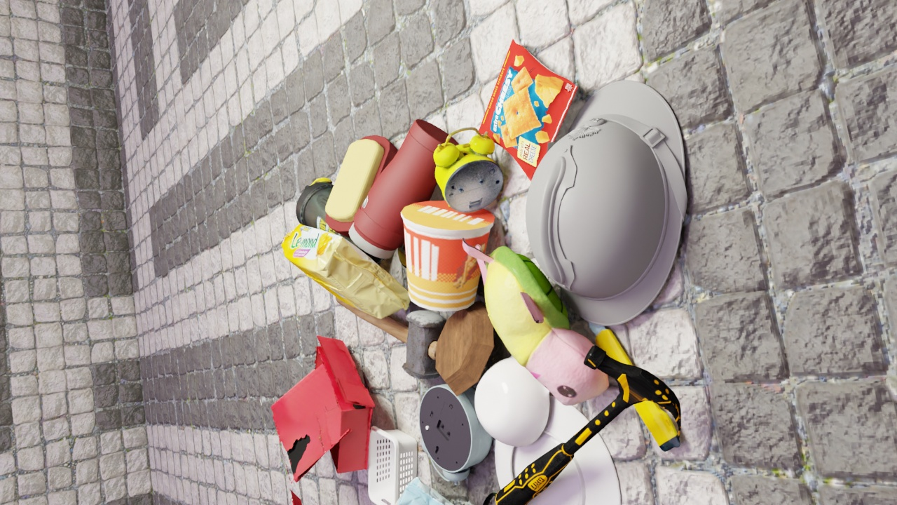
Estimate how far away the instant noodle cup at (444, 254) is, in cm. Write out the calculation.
Edges: (445, 201), (445, 311)
Real size across the line of sight ≈ 15.2 cm
Size in the image = 311 - 201 = 110 px
Focal length ≈ 640 px
Depth = focal length · real size / size in the image = 640 · 15.2 / 110 = 88.4 cm
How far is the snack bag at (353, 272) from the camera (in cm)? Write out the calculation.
Edges: (292, 229), (399, 311)
Real size across the line of sight ≈ 21.7 cm
Size in the image = √((399 - 292)² + (311 - 229)²) = 135 px
Depth = focal length · real size / size in the image = 640 · 21.7 / 135 = 102.9 cm
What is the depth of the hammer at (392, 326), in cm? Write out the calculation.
Edges: (345, 307), (444, 319)
Real size across the line of sight ≈ 16.6 cm
Size in the image = √((444 - 345)² + (319 - 307)²) = 100 px
Depth = focal length · real size / size in the image = 640 · 16.6 / 100 = 106.2 cm
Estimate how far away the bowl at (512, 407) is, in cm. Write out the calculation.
Edges: (482, 376), (541, 435)
Real size across the line of sight ≈ 10.7 cm
Size in the image = √((541 - 482)² + (435 - 376)²) = 83 px
Depth = focal length · real size / size in the image = 640 · 10.7 / 83 = 82.5 cm
